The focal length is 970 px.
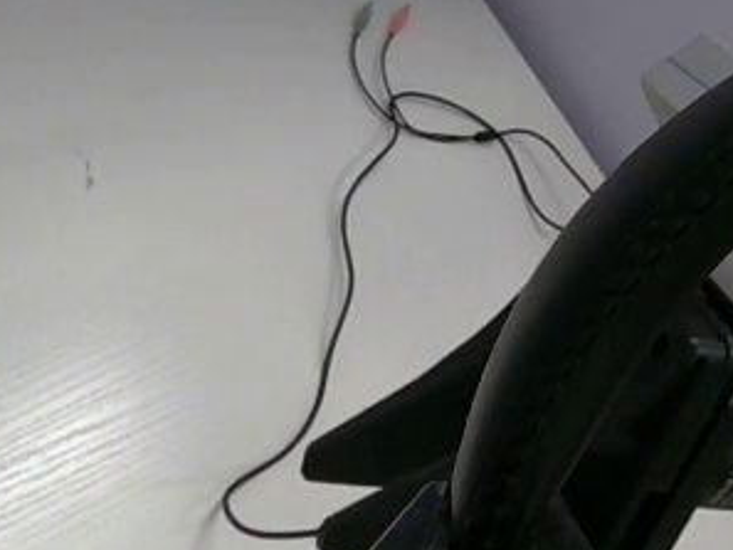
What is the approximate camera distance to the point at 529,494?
0.109 meters

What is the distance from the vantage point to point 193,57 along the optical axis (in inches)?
25.95

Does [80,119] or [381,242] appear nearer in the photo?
[80,119]

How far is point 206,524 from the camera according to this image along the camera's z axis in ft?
1.608

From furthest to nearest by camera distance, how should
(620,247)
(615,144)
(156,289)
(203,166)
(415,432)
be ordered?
(615,144) → (203,166) → (156,289) → (415,432) → (620,247)

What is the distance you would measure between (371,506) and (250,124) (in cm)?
42.1

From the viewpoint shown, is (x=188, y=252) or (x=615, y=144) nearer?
(x=188, y=252)

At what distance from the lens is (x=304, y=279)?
60.9 cm

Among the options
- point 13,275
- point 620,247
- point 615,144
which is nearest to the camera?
point 620,247

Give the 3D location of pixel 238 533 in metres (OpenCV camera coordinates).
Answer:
(-0.065, 0.132, 0.496)

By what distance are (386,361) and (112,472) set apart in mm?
190

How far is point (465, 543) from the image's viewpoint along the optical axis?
0.111m

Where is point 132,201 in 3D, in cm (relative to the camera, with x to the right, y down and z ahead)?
(-12.8, -3.9, 57.3)

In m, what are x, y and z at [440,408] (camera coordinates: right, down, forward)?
(0.023, 0.041, 0.293)

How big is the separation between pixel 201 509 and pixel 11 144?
0.218m

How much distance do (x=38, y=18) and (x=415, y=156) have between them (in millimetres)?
259

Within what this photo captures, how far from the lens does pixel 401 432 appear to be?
0.296 meters

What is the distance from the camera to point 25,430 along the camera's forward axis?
472mm

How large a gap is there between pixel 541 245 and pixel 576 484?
0.500 metres

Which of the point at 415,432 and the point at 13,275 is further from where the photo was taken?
the point at 13,275

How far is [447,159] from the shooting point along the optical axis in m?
0.748

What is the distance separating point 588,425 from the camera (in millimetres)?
110

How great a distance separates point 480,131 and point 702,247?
2.286ft
